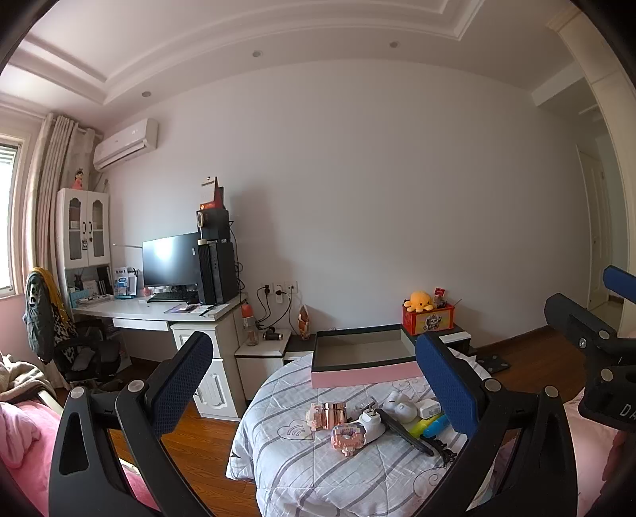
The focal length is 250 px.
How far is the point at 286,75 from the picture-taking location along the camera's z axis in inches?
62.01

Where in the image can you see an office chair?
(60, 338)

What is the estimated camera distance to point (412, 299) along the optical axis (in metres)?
1.484

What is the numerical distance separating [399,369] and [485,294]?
5.211 ft

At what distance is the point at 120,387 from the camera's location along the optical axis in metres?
1.349

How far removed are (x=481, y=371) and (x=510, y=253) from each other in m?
1.686

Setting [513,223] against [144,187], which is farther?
[144,187]

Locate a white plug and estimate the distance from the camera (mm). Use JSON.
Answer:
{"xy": [373, 422], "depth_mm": 332}

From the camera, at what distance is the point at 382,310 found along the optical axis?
163.5 centimetres

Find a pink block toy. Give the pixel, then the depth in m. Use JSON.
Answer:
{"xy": [347, 436], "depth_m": 0.323}

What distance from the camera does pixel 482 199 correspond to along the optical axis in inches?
60.49

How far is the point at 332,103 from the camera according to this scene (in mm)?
1572

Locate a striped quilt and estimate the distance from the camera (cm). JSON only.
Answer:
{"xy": [302, 469], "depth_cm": 27.7}

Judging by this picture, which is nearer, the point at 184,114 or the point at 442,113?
the point at 442,113

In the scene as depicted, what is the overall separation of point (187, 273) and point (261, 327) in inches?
25.45

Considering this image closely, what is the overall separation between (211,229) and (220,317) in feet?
1.735

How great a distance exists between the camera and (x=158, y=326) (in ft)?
3.847

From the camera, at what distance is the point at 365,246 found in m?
1.617

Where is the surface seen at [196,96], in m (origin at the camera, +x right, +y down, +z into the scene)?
(-1.023, -1.472, 1.633)

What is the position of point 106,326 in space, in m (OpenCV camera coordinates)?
(-1.838, 0.583, 1.565)

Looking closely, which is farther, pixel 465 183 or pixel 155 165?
pixel 155 165

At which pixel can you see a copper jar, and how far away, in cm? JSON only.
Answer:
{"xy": [333, 414], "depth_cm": 37.2}
